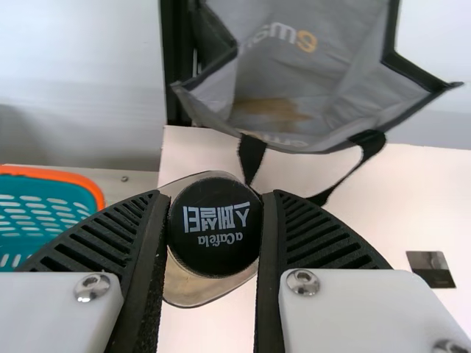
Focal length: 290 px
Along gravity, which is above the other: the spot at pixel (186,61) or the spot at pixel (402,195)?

the spot at pixel (186,61)

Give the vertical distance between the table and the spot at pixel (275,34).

9.6 cm

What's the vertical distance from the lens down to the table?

37.1 cm

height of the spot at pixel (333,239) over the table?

28.9 cm

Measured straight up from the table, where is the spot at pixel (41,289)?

29.6 cm

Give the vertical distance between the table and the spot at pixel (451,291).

0.0 cm

